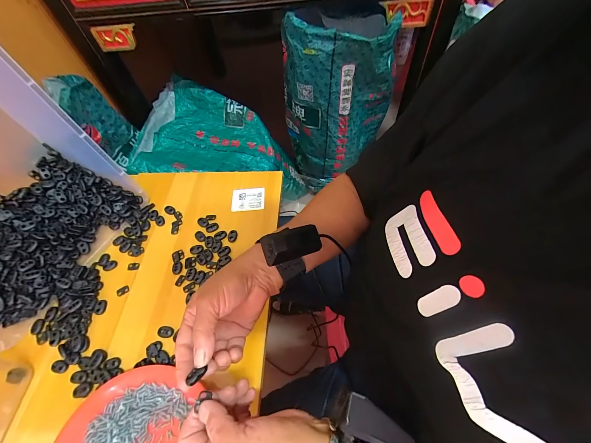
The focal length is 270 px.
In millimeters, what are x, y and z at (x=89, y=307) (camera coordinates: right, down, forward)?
(-303, 126, 395)

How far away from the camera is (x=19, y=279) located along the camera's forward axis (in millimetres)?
396

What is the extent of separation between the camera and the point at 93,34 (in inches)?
26.45

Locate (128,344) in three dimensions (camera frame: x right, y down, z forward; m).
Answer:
(-0.232, 0.171, 0.374)

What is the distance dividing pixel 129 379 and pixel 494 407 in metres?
0.37

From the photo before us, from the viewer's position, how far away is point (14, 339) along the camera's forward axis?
38.0 centimetres

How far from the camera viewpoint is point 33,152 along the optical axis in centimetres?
46.8

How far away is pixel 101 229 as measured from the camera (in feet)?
1.54

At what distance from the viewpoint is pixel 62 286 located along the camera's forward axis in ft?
1.33

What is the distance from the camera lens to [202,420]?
23.3 centimetres

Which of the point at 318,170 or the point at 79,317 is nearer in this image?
the point at 79,317

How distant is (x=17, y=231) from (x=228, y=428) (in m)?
0.46

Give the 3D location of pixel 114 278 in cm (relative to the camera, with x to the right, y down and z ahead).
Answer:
(-28.5, 8.9, 42.4)

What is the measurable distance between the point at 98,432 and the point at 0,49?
449 millimetres

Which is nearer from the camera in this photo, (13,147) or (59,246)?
(59,246)

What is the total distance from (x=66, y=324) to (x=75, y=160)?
0.900ft

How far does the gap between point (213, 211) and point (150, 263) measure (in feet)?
0.43

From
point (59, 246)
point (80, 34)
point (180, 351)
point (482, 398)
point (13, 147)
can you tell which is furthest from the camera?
point (80, 34)

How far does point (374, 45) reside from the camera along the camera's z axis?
1.850ft

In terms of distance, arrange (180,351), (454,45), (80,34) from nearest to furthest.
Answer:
(454,45) → (180,351) → (80,34)

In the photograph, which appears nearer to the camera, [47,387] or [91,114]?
[47,387]

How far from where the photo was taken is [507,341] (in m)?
0.17

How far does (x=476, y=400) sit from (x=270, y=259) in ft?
0.63
